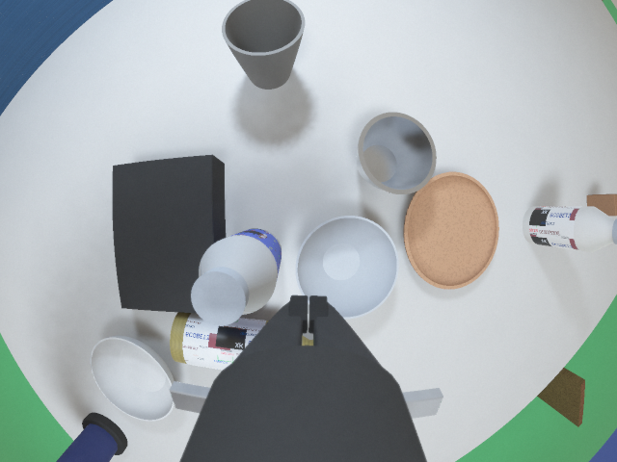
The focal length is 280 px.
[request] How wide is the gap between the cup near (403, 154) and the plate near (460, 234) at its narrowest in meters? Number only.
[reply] 0.021
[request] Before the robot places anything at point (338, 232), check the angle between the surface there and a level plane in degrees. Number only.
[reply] 51
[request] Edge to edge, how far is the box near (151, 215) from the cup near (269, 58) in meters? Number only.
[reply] 0.093
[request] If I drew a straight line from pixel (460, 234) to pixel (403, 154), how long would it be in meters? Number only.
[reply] 0.127
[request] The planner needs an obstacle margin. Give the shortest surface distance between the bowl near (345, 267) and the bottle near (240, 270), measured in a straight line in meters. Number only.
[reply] 0.015
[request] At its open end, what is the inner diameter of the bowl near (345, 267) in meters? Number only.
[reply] 0.102
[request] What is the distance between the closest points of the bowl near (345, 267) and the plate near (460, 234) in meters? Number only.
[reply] 0.028
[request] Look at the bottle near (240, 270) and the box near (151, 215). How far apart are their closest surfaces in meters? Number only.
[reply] 0.006
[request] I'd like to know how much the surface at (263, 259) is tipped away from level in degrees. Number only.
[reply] 67
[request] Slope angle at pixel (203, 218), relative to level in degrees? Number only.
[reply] 0
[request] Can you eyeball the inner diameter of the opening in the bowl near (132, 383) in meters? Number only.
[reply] 0.125
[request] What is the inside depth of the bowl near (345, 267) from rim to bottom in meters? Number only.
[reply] 0.042
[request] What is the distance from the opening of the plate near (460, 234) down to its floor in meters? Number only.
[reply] 0.014
